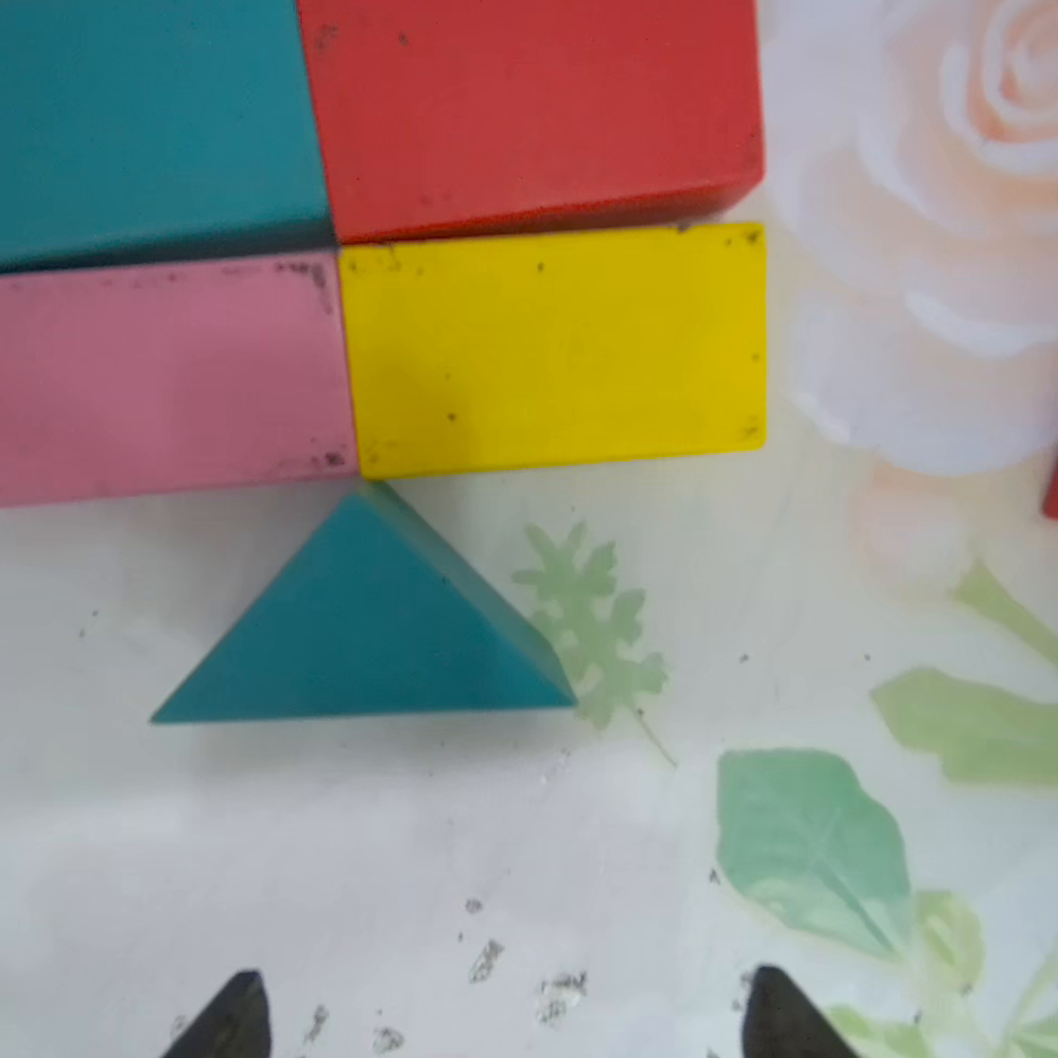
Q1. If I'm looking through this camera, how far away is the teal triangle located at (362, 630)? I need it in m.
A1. Around 0.095m.

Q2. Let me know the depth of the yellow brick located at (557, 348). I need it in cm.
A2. Around 10.4cm.

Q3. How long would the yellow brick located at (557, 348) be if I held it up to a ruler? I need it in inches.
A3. Around 2.4in.

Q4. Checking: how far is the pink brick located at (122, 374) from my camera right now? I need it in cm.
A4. Around 10.0cm.

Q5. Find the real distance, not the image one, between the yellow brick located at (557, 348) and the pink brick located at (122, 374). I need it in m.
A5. Around 0.060m.

